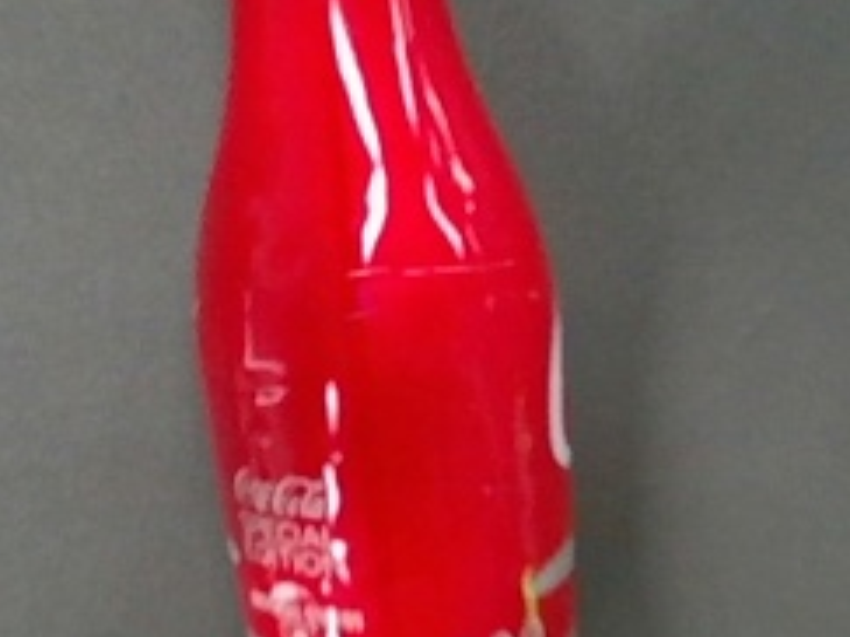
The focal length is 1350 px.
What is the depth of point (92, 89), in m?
0.20
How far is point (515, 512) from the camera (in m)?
0.16
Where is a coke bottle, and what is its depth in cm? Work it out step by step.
Pixel: (383, 348)
Edge pixels: (211, 403), (560, 351)
Apparent span = sqrt((560 - 211)^2 + (403 - 351)^2) = 353 px
Real span ≈ 4.4 cm
Distance from the camera = focal length * real span / apparent span = 1350 * 4.4 / 353 = 16.8 cm
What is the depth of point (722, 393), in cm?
22.2
